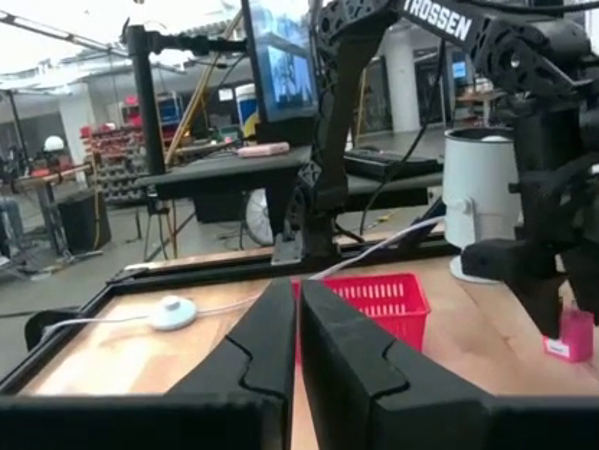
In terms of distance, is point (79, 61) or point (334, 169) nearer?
point (334, 169)

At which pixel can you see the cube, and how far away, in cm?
[570,338], 47.2 cm

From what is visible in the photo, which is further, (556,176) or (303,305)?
(556,176)

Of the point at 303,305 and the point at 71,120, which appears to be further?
the point at 71,120

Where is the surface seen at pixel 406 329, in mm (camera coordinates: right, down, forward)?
(109, 108, 499)

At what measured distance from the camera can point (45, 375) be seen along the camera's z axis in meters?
0.557

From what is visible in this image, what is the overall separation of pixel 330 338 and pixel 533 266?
38.5 centimetres

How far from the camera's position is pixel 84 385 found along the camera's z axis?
0.527 meters

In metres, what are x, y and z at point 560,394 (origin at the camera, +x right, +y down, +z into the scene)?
(0.231, 0.151, 0.440)

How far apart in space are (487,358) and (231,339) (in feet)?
1.589

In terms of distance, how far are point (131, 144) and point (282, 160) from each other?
3269mm

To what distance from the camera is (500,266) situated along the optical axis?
41.8 cm

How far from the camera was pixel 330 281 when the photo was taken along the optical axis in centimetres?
61.9

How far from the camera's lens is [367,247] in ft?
2.654

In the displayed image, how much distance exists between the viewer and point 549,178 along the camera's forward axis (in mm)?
421

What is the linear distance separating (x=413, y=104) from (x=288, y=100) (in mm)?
2877

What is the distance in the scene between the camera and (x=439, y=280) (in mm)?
692

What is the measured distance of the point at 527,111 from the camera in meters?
0.425
